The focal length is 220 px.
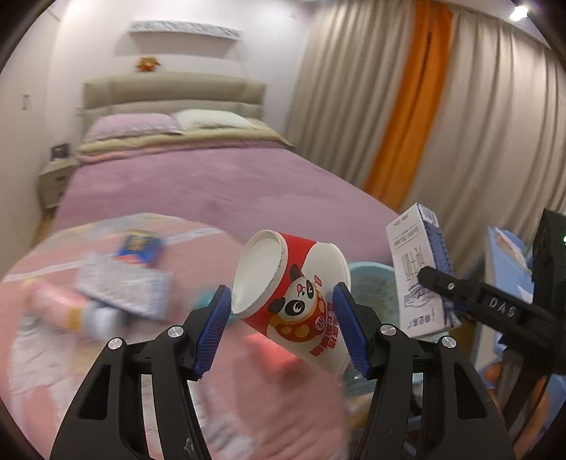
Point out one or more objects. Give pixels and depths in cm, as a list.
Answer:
- tilted panda-print paper cup (293, 304): 10.2 cm

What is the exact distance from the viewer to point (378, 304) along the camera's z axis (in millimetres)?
465

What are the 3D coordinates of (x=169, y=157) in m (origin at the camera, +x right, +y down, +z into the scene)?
(-0.709, -0.476, 1.159)

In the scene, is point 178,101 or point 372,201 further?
point 178,101

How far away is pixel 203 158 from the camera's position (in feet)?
4.09

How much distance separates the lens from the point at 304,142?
7.767 feet

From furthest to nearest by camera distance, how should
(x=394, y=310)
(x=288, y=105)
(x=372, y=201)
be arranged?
(x=288, y=105) > (x=372, y=201) > (x=394, y=310)

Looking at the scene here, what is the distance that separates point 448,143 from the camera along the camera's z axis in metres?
1.21

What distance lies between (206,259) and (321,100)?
2.31m

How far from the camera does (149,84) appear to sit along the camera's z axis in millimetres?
1274

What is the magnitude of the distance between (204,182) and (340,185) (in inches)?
32.45

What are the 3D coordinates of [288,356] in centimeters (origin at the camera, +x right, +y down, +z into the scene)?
(0.5, 12.7, 20.3)

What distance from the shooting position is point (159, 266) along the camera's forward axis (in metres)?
0.27

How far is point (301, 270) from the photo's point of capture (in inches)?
4.30

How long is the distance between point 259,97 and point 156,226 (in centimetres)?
226.4

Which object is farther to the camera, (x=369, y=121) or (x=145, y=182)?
(x=369, y=121)

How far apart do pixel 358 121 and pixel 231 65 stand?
146.1 cm

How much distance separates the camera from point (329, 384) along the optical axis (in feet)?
0.66
